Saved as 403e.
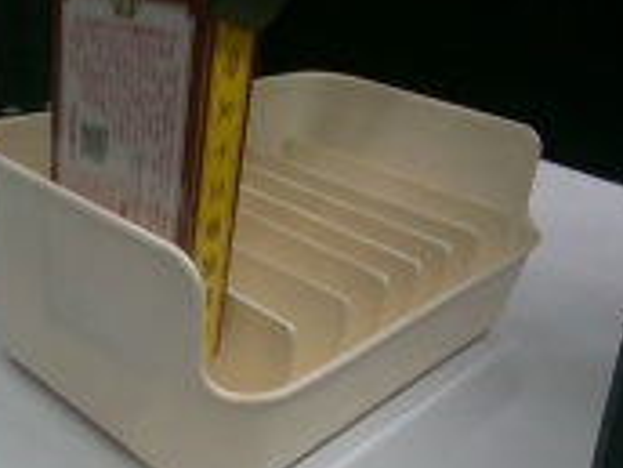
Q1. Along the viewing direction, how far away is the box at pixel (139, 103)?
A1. The depth is 8.9 in.

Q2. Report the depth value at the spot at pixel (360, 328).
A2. It's 11.4 in away.

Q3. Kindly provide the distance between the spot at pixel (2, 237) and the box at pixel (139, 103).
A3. Straight line: 3.2 in.

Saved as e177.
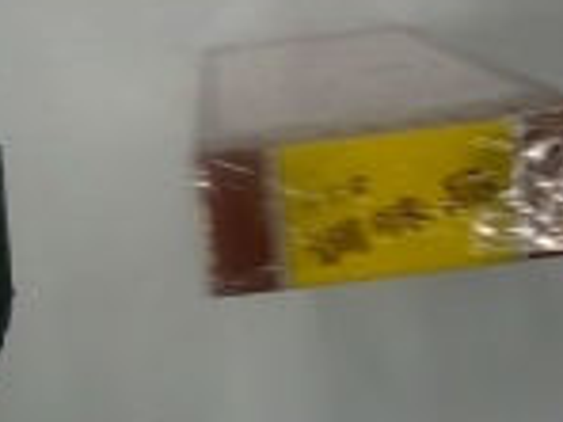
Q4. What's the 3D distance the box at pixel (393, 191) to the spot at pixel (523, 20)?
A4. They're about 5.4 in apart.

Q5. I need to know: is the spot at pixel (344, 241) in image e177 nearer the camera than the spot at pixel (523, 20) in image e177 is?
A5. Yes

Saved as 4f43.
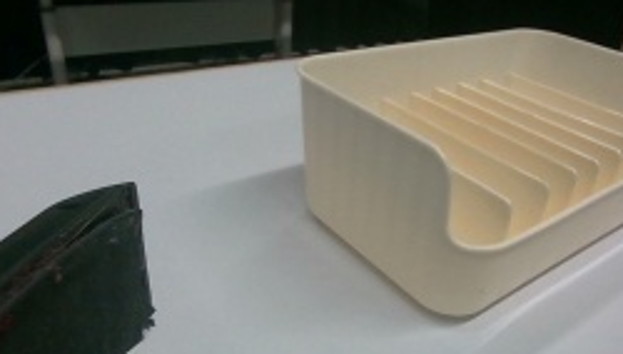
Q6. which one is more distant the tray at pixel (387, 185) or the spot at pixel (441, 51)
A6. The spot at pixel (441, 51) sits farther back.

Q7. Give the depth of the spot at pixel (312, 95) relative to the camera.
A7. Maybe 10.8 in.

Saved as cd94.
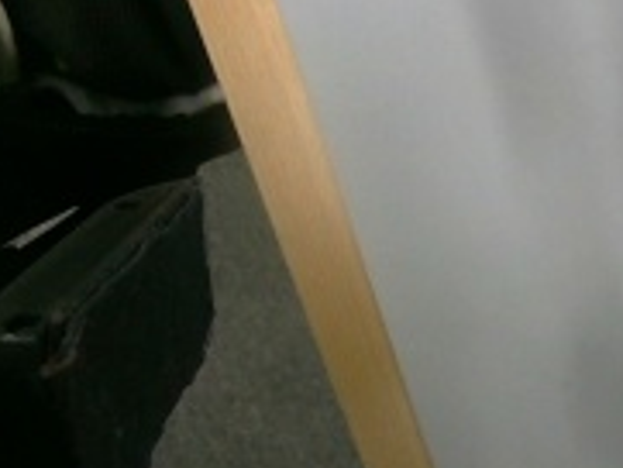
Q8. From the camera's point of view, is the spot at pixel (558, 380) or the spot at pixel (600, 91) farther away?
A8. The spot at pixel (558, 380).

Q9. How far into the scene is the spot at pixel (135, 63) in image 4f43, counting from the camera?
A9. It's 86.1 in away.

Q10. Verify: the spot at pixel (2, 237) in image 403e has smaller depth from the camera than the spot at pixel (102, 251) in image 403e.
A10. No

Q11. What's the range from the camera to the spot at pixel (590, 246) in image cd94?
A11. 7.2 in or so.

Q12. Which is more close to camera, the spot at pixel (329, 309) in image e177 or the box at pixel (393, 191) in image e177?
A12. Closer: the box at pixel (393, 191) in image e177

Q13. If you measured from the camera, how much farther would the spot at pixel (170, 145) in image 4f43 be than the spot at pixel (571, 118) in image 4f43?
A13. 3.2 in, approximately.

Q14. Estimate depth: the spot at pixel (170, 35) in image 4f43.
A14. 73.1 in from the camera.

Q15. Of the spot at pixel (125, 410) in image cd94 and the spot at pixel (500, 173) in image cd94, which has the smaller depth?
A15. The spot at pixel (125, 410) in image cd94, I think.

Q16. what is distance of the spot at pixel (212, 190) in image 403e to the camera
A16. About 9.1 in from the camera.

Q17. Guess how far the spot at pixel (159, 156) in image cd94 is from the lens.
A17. That's 14.6 in.

